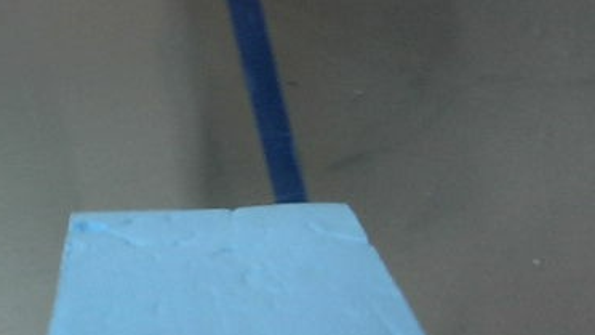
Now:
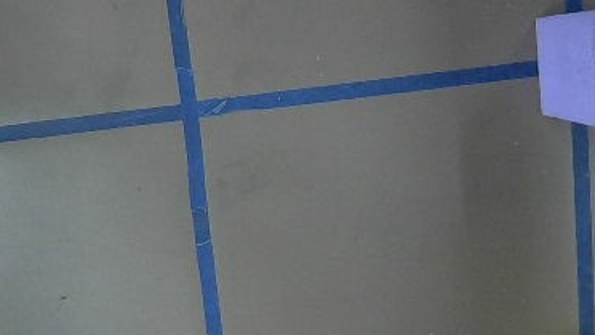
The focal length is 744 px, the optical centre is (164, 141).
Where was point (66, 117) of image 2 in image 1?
out of view
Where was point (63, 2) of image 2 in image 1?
out of view
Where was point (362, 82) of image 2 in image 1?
out of view
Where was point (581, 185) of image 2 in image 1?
out of view
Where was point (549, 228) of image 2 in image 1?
out of view
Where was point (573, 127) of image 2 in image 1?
out of view
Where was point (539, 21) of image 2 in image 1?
out of view
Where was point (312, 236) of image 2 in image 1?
out of view
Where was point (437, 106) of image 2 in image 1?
out of view
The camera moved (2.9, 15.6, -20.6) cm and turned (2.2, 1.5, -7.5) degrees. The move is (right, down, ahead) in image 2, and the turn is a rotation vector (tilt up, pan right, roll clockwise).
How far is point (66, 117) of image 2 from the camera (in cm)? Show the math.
In image 1: out of view, so can't triangulate
Depth ~ 45.2 cm
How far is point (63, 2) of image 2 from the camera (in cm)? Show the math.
In image 1: out of view, so can't triangulate
Depth ~ 44.3 cm
